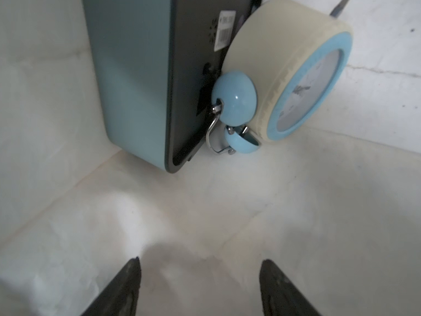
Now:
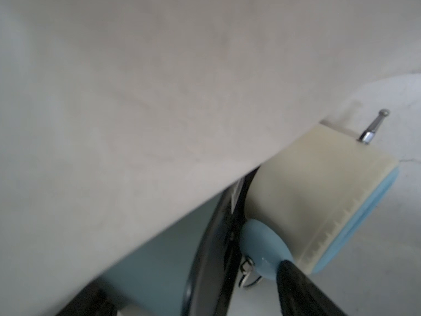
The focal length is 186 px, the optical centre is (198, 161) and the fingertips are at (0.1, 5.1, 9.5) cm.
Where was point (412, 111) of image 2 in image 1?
[374, 15]
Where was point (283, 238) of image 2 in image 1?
[253, 79]
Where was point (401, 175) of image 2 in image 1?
[352, 80]
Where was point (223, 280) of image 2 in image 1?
[196, 128]
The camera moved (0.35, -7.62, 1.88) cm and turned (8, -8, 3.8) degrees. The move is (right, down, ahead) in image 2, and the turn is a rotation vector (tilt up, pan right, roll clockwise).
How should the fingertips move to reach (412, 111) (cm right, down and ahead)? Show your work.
Match in image 1: (374, 15)
Lens distortion: small
With the camera's turn undone = (374, 15) rotated by (-8, 8, -3.8) degrees = (397, 24)
Parallax in y = 24 − 111 = -87 px
Pixels from centre = 24 − 161 = -137 px
Depth = (focal length × move down − pixels from centre × move ahead) / parallax = (186 × (-7.62) − (-137) × 1.88) / (-87) = (-1417.32 − (-257.56)) / (-87) = -1159.76 / (-87) = 13.3 cm
Right of the camera ≈ 15.3 cm
Down from the camera ≈ -3.3 cm
From the fingertips = (right, down, depth) − fingertips = (15.3, -3.3, 13.3) − (0.1, 5.1, 9.5) = (15.2, -8.4, 3.8) cm
Between the fingers? no
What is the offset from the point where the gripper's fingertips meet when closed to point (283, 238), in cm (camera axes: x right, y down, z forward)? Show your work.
Match in image 1: (253, 79)
Lens distortion: small, but non-square pixels can throw off triangulation
Estimated depth ≈ 10.1 cm
Right of the camera ≈ 4.6 cm
Down from the camera ≈ 3.9 cm
From the fingertips = (right, down, depth) − fingertips = (4.6, 3.9, 10.1) − (0.1, 5.1, 9.5) = (4.5, -1.2, 0.6) cm
Between the fingers? maybe
